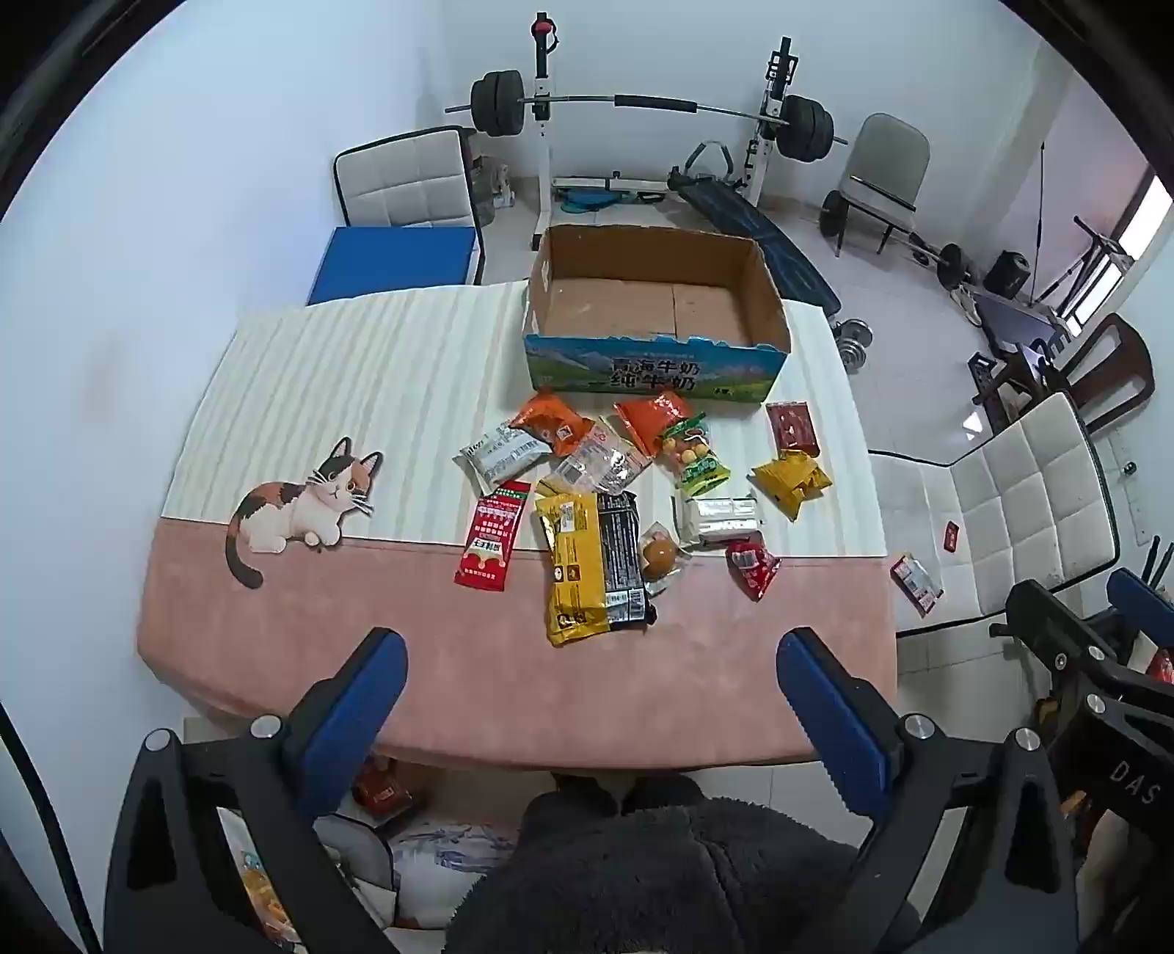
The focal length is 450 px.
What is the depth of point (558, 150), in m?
1.676
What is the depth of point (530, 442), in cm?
51.1
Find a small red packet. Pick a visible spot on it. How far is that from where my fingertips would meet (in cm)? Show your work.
Where the fingertips would meet: pixel (588, 617), depth ≈ 13.1 cm
Small red packet: pixel (483, 568), depth ≈ 46.6 cm
Ahead = object depth - fingertip depth = 46.6 - 13.1 = 33.5 cm
Right of the fingertips ≈ -11.3 cm
Down from the fingertips ≈ 3.8 cm
Straight-line distance = √(ahead² + right² + down²) = √(33.5² + (-11.3)² + 3.8²) = 35.6 cm
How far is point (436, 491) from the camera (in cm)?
51.3
